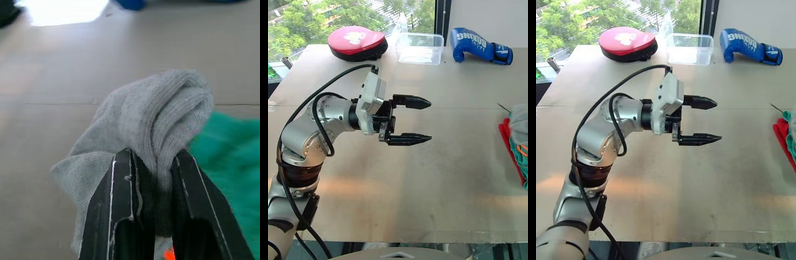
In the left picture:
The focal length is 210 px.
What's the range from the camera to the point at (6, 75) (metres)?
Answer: about 0.423 m
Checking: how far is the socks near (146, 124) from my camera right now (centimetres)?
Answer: about 7.6 cm
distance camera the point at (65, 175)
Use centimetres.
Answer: about 12.8 cm
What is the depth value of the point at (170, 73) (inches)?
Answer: about 3.3 in
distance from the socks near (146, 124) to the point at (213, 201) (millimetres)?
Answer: about 32 mm
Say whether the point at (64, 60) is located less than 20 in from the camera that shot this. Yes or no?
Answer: yes
